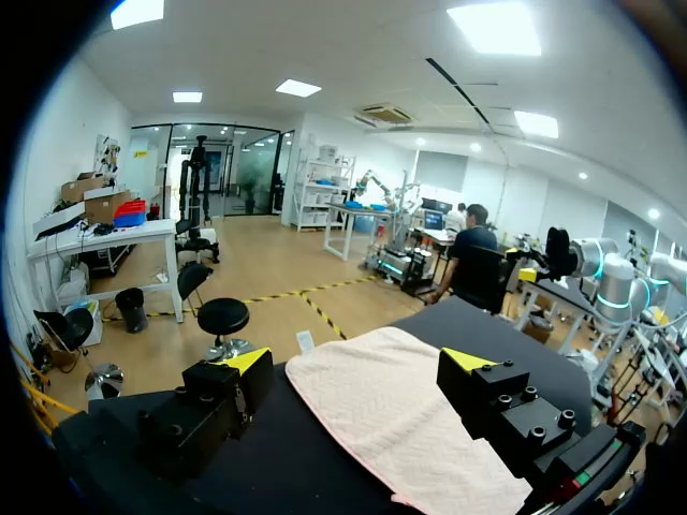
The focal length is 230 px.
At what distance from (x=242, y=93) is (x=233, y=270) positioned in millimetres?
2758

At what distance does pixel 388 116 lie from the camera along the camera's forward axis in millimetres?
3013

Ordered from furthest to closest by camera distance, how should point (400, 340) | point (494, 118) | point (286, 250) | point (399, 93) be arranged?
point (286, 250)
point (399, 93)
point (494, 118)
point (400, 340)

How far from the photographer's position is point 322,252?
10.825ft

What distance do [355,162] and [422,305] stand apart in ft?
10.504

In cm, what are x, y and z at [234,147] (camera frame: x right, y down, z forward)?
(-245.2, -245.9, 379.2)

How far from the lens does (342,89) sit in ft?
7.855

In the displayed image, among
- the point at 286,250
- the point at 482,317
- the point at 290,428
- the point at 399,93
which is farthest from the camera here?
the point at 286,250

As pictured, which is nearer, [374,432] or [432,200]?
[374,432]

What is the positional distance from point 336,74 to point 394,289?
2.692 m

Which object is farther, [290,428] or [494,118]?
[494,118]

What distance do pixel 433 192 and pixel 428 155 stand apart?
90.4 centimetres

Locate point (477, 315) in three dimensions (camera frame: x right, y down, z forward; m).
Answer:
(0.441, 0.178, 0.710)

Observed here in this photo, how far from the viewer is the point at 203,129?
126.20 inches

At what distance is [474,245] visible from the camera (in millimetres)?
1662

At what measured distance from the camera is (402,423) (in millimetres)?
309

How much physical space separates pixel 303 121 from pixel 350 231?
91.75 inches

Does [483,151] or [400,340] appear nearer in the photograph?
[400,340]

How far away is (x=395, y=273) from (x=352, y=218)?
920 mm

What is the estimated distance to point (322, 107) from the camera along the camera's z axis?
313.0cm

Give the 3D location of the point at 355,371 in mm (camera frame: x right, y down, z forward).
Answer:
(6, 207, 411)

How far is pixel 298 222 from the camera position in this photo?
13.281ft

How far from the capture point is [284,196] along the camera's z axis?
13.743 feet
